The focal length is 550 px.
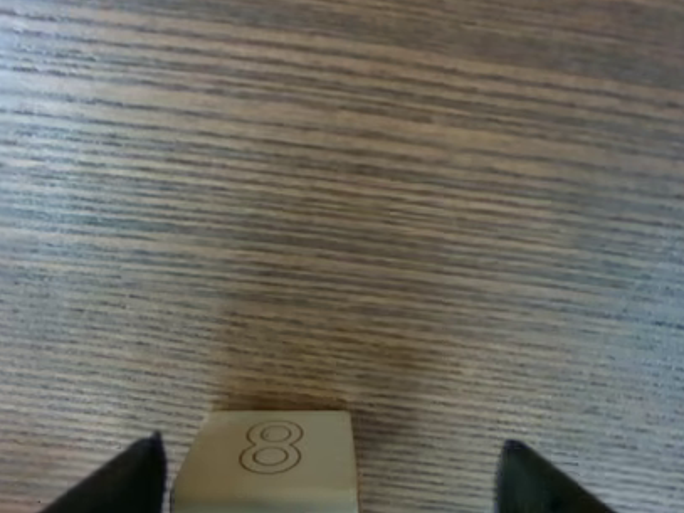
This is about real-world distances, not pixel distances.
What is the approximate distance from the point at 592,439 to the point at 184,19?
0.119 m

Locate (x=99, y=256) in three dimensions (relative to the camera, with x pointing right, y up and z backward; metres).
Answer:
(-0.048, 0.000, -0.107)

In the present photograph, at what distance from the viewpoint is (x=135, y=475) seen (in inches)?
3.13

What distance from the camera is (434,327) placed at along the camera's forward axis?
0.112 m

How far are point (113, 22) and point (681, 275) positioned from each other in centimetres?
12.2

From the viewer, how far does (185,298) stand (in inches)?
4.31

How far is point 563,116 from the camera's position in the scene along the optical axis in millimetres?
106

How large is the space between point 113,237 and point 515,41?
0.086 meters

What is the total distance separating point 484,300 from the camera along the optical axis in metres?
0.112

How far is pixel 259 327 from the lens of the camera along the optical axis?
0.364 feet

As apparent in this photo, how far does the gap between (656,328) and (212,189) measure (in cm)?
9.5

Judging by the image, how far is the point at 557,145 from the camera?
0.107 m

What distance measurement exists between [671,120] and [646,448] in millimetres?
69

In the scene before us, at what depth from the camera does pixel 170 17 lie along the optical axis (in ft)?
0.329

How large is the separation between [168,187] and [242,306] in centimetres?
2.8

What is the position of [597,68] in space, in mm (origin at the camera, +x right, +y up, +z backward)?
(48, 36, -104)

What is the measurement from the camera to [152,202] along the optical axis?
106mm

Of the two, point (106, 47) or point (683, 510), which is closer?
point (106, 47)

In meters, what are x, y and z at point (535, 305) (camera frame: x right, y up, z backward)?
(0.039, -0.010, -0.112)
